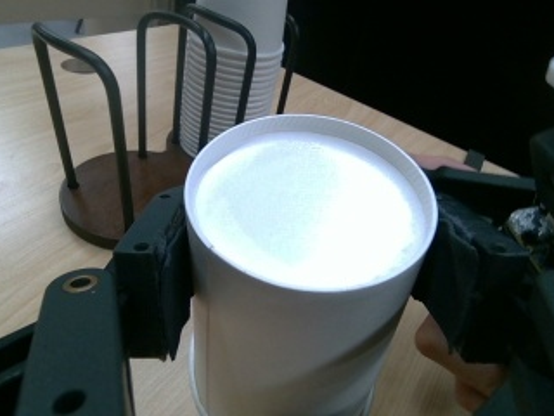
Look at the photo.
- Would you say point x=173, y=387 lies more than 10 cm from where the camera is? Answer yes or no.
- Yes.
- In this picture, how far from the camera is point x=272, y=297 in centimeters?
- I'd estimate 7.3 cm.
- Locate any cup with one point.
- x=310, y=234
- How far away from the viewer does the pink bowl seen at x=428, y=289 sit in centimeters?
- The camera can't see the pink bowl from here.
